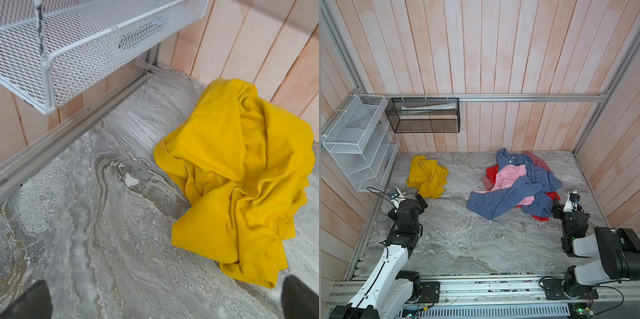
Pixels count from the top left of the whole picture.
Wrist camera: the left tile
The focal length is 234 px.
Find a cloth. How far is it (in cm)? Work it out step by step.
Location: (235, 181)
Endpoints: (206, 257), (256, 87)
Span in the image = √((256 − 206)² + (257 − 87)²) = 177 px
True span ≈ 23.5 cm
Distance = focal length × true span ÷ span in the image = 234 × 23.5 ÷ 177 = 31.1 cm
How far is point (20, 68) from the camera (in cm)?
20.5
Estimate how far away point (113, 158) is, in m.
0.34
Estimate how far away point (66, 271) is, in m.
0.23
